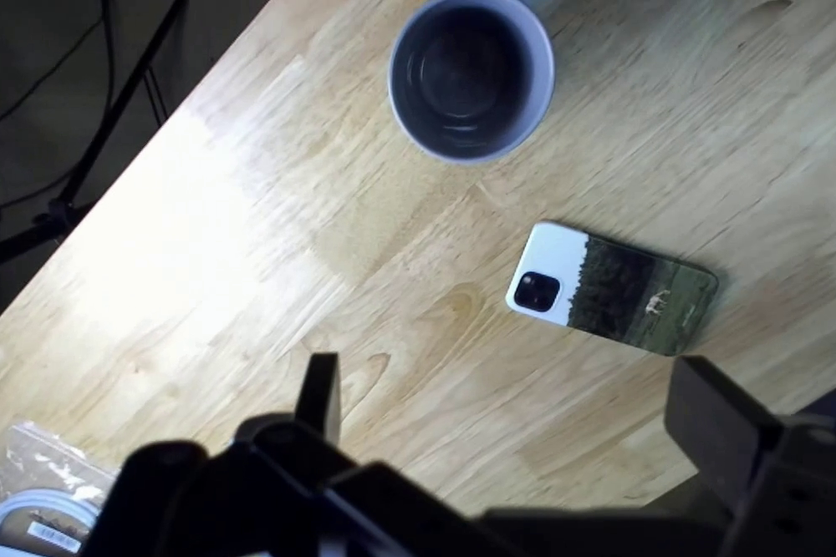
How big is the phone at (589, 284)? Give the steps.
Real size ≈ 14.9 cm
Endpoints: (519, 262), (701, 319)
Size in pixels = √((701 − 519)² + (319 − 262)²) = 191 px
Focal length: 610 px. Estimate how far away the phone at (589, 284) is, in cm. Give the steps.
Distance = focal length × real size ÷ size in pixels = 610 × 14.9 ÷ 191 = 47.6 cm
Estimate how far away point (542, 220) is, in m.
0.464
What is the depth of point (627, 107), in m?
0.430
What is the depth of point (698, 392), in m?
0.145
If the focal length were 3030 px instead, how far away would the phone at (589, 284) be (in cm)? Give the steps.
Distance = focal length × real size ÷ size in pixels = 3030 × 14.9 ÷ 191 = 236.4 cm
